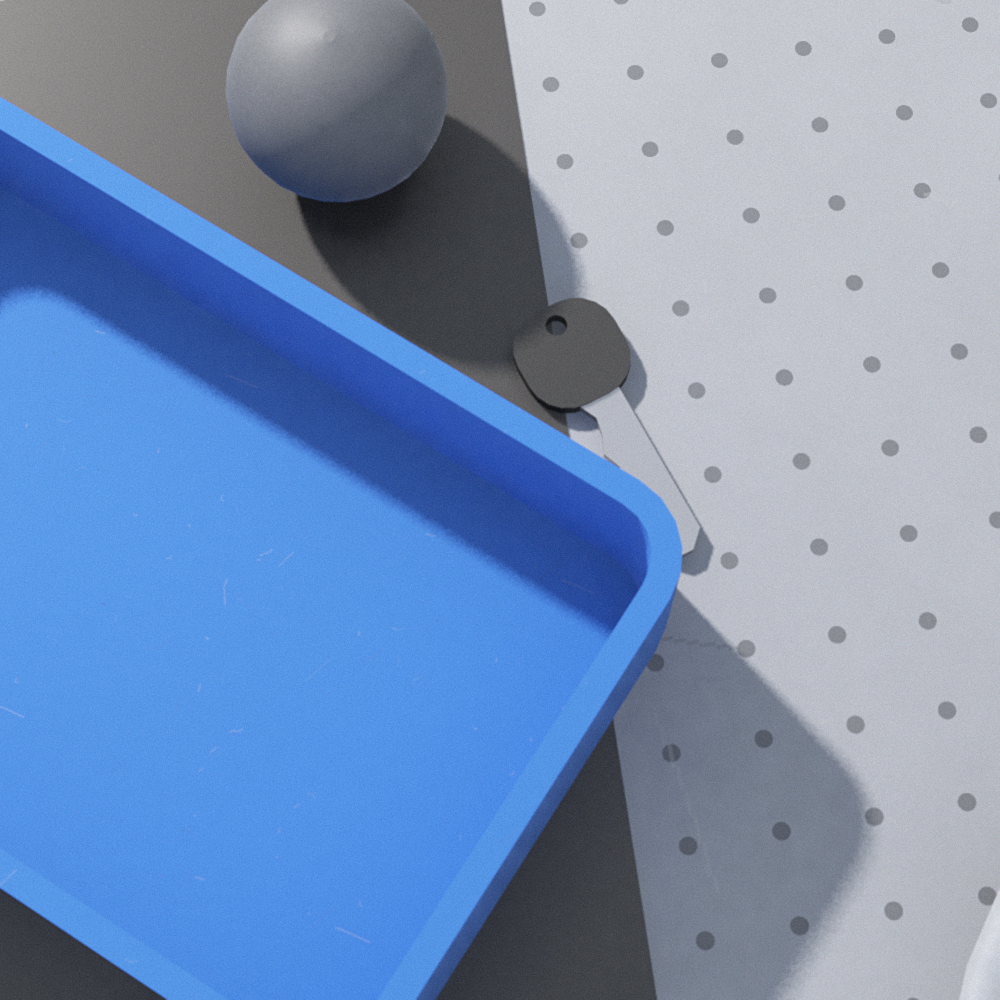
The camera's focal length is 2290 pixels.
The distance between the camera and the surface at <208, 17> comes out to 439 millimeters.
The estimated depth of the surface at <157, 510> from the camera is 407 millimeters.
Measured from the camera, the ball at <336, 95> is 393 millimeters away.
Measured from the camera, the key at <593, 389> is 414 millimeters away.
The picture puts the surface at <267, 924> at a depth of 386 millimeters.
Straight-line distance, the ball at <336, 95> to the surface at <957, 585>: 139 millimeters.
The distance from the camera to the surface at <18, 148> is 397 millimeters.
